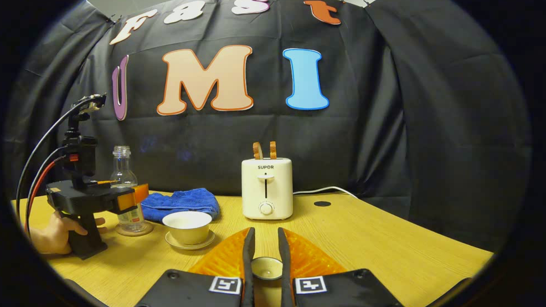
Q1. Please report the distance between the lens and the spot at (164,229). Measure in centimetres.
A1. 31.2 cm

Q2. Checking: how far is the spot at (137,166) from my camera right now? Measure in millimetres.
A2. 613 mm

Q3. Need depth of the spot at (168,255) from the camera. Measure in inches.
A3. 8.5 in

